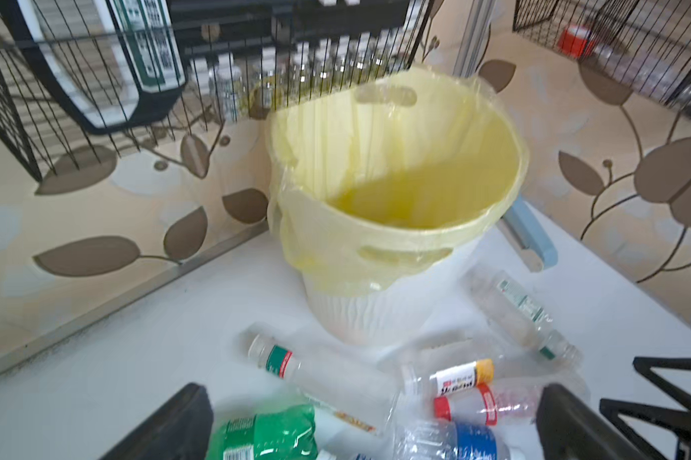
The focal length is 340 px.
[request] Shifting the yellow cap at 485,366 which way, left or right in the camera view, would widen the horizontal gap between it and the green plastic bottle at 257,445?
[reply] right
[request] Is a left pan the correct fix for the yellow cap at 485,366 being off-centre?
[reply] no
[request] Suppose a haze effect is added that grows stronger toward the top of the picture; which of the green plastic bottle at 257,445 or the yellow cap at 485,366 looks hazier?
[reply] the yellow cap
